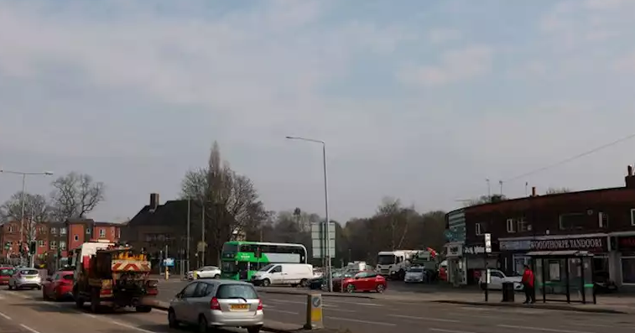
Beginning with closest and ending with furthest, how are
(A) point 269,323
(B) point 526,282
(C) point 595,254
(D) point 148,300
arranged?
(A) point 269,323, (D) point 148,300, (B) point 526,282, (C) point 595,254

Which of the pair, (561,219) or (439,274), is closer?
(561,219)

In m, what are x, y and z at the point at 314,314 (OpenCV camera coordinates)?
(-0.12, 4.16, 21.04)

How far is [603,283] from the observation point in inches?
1947

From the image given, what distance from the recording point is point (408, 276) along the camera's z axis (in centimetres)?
6992

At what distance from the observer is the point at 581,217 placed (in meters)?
52.7

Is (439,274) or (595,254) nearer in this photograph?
(595,254)

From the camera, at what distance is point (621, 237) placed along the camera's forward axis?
1958 inches

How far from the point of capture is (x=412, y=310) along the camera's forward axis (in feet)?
107

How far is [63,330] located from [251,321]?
18.7 ft

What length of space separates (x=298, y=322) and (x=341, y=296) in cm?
1989

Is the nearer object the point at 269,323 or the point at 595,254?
the point at 269,323

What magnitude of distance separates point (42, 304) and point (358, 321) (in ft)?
52.4

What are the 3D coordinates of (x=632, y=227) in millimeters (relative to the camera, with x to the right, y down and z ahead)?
(20071, 3894, 49314)

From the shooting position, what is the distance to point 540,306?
36.7 m

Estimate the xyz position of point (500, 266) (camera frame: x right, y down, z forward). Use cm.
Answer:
(1412, 774, 5915)

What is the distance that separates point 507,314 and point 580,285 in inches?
424

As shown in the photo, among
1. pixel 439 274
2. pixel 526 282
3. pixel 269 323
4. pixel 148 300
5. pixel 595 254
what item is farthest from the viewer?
pixel 439 274

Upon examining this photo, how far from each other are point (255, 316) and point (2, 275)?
46.2 metres

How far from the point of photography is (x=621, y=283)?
49771 mm

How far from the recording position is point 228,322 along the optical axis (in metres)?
20.1

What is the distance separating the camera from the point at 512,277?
53781 mm

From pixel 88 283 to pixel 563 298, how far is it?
1016 inches
